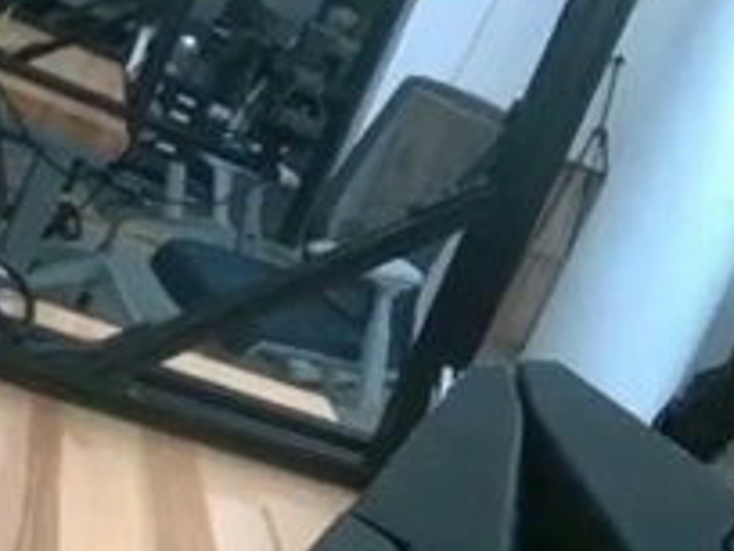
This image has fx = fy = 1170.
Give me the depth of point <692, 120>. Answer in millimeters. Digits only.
3816

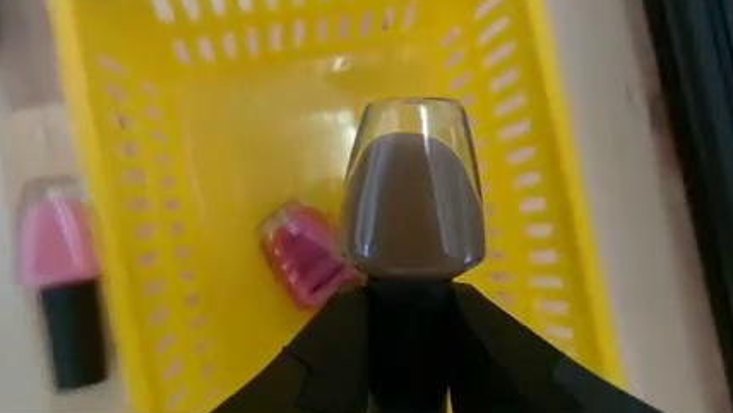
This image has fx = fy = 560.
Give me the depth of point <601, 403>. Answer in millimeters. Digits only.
62

